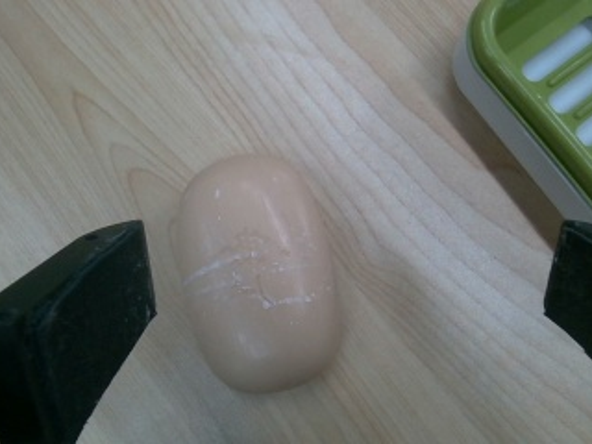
The photo places the spot at pixel (433, 413) at a depth of 16 cm.
The photo places the spot at pixel (267, 141) at a depth of 18 cm.
The photo places the spot at pixel (141, 21) at a depth of 19 cm.
The photo places the spot at pixel (295, 76) at a depth of 18 cm.
The photo places the spot at pixel (378, 161) at a depth of 17 cm.
